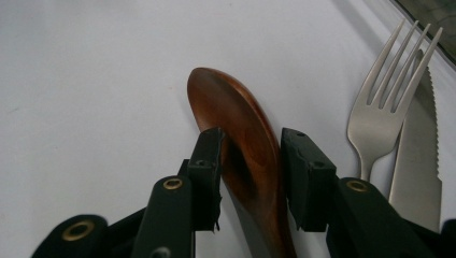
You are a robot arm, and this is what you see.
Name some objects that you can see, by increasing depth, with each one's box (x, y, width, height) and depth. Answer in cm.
- silver serrated knife: [389, 68, 53, 164], 10.0 cm
- silver metal fork: [347, 20, 95, 161], 11.3 cm

